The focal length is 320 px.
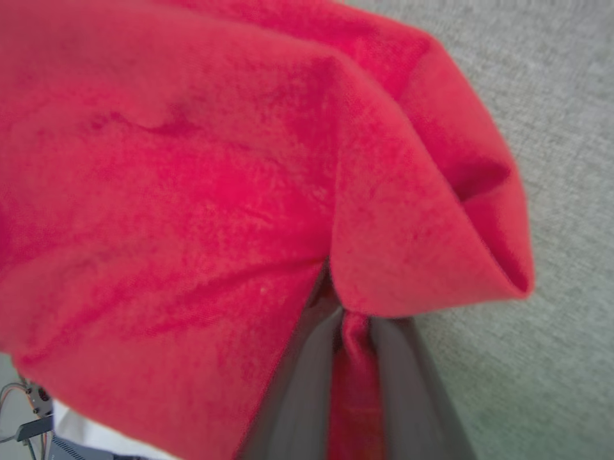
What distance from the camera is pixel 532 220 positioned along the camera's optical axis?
0.249 feet

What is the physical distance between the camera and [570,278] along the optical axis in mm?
73

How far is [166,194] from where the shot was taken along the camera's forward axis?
0.114 meters

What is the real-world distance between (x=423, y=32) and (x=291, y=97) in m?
0.040

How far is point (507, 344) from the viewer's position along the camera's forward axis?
0.266 feet

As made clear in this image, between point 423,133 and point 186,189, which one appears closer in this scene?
point 423,133

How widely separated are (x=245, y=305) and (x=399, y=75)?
8.4cm

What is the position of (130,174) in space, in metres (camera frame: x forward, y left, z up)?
(0.117, 0.062, 0.020)

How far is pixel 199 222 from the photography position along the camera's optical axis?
11.1 cm

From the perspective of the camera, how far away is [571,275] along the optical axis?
0.240 ft

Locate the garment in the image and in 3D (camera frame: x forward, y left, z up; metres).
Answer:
(188, 191), at (0.112, 0.040, 0.013)

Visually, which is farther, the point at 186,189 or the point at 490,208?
the point at 186,189

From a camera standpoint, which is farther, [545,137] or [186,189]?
[186,189]

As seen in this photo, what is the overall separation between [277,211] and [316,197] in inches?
0.55

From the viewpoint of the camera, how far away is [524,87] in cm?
7.4

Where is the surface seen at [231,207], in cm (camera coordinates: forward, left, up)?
(10.7, 2.5, 0.7)

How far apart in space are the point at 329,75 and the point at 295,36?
21 mm

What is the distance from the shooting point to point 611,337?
0.071 meters
